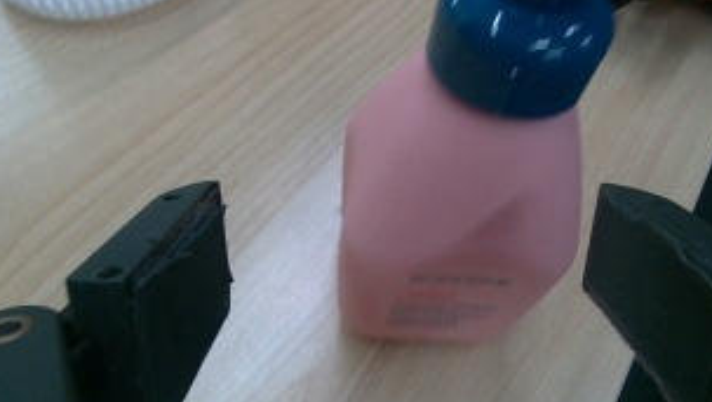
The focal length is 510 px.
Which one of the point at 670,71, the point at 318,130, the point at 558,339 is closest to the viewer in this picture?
the point at 558,339

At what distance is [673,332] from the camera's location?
78mm

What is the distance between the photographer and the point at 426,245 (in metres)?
0.135

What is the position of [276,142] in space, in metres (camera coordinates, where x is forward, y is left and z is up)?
(0.249, 0.038, 0.028)

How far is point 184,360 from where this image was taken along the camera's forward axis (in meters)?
0.087

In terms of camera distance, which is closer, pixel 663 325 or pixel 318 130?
pixel 663 325

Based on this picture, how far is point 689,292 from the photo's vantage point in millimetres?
75

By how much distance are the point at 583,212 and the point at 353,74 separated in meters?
0.139

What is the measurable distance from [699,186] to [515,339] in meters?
0.138

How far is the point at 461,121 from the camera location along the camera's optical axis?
4.53 inches

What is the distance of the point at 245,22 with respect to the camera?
29.6cm

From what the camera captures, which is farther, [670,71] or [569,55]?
[670,71]

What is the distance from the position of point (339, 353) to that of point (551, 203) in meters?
0.104

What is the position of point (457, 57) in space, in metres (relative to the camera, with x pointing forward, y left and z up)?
(0.106, -0.021, 0.030)

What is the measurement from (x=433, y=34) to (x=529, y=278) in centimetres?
7.3

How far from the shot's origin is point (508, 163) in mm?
117

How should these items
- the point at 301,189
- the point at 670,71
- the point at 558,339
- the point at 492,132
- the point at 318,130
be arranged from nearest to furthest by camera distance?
the point at 492,132 < the point at 558,339 < the point at 301,189 < the point at 318,130 < the point at 670,71

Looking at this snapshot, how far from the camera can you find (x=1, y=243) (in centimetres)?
20.9

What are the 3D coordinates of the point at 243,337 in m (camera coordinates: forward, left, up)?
(0.194, 0.043, -0.052)

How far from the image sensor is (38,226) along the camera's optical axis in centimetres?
21.4

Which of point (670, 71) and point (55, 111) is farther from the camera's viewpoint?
point (670, 71)

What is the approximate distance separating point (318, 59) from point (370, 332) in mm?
160

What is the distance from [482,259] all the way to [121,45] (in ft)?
0.767
